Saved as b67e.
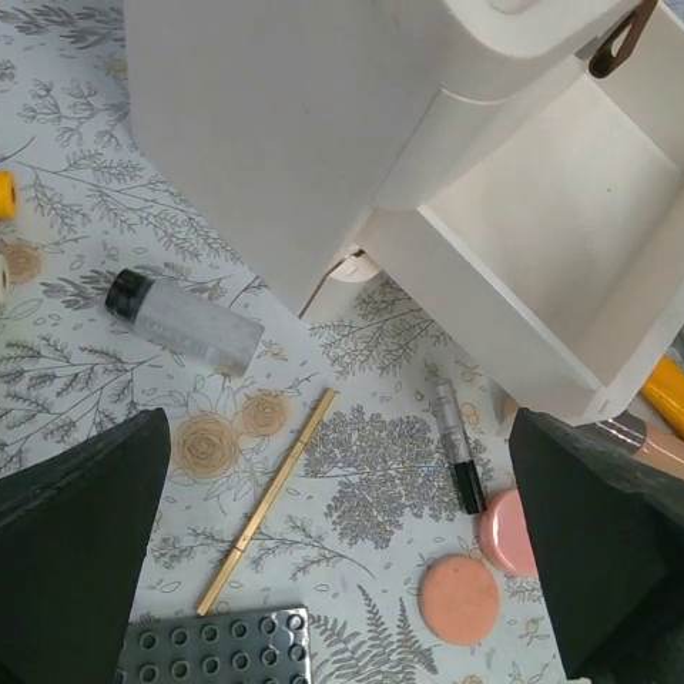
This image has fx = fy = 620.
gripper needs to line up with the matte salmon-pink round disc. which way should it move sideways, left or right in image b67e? right
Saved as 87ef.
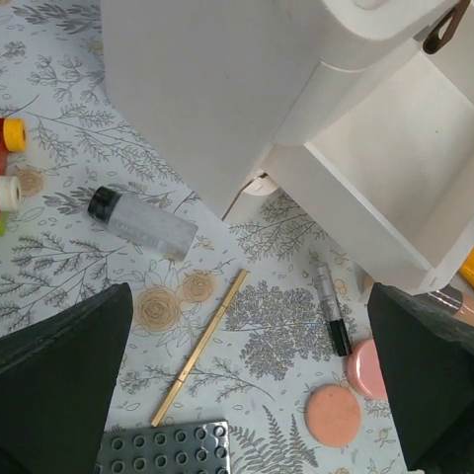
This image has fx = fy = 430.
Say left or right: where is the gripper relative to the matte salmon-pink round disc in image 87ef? left
